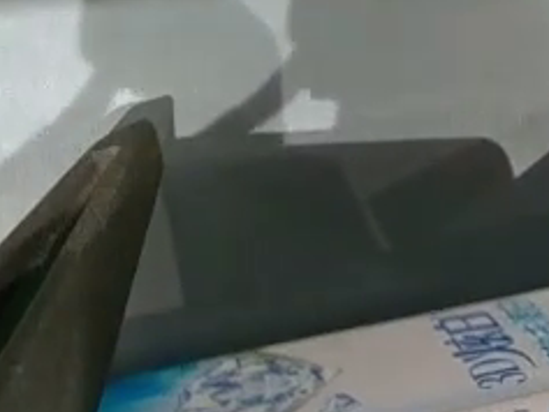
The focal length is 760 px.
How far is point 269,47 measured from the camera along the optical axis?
14.8 cm

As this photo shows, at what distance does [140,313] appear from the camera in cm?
15.5

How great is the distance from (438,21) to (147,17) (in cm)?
5.5

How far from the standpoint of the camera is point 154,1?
0.149m

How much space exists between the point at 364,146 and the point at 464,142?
20 mm

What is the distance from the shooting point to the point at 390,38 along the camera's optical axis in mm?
146

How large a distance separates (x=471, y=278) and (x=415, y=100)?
0.125ft

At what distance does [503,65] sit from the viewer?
0.477 feet

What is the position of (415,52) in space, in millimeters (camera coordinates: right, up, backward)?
(28, 30, -146)

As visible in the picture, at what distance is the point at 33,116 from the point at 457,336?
87 mm

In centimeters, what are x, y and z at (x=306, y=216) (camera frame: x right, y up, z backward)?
(0.7, -0.2, -15.2)

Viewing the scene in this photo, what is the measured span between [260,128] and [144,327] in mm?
45

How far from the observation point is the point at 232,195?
152mm

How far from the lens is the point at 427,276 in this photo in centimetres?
15.3

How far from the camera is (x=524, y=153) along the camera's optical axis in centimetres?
14.8

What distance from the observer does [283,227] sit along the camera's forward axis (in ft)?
0.500

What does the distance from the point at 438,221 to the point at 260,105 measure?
0.042 meters

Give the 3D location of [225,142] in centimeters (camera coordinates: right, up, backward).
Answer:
(-0.9, 1.2, -15.0)
